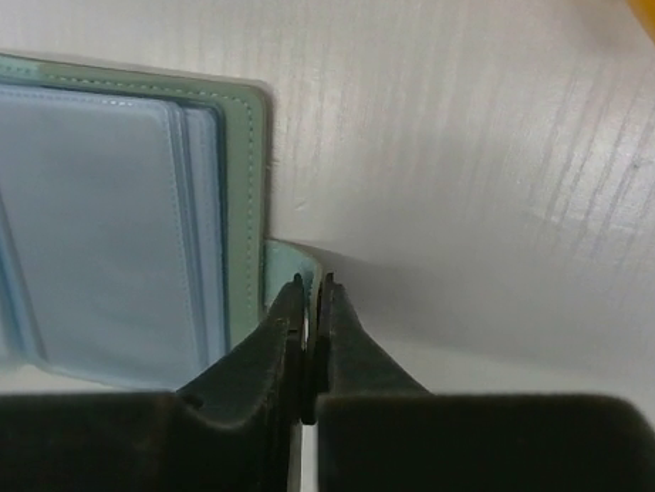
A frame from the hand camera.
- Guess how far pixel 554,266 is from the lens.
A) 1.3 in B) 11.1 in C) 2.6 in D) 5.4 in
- D)
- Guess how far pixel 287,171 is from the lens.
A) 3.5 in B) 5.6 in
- B)
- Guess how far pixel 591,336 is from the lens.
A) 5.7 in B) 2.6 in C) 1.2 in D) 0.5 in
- A)
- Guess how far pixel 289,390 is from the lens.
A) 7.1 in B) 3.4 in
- B)
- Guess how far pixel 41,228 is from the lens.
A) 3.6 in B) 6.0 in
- B)
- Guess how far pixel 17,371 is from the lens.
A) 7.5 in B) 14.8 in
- A)
